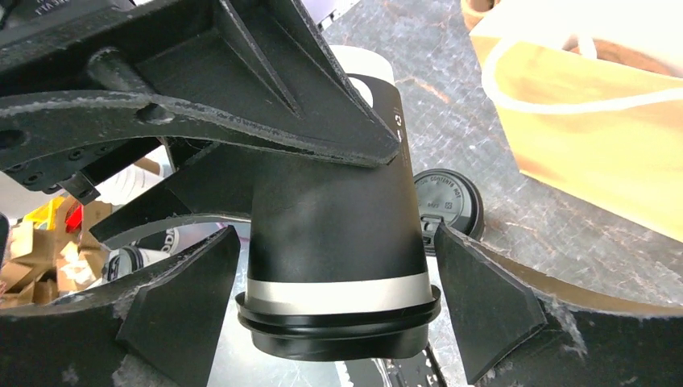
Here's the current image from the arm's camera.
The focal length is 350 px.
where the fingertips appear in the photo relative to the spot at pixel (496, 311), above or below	above
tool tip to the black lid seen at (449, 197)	21.9 cm
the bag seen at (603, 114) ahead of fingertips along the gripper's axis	8.4 cm
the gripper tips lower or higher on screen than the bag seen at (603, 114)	lower
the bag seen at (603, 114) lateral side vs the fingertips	right
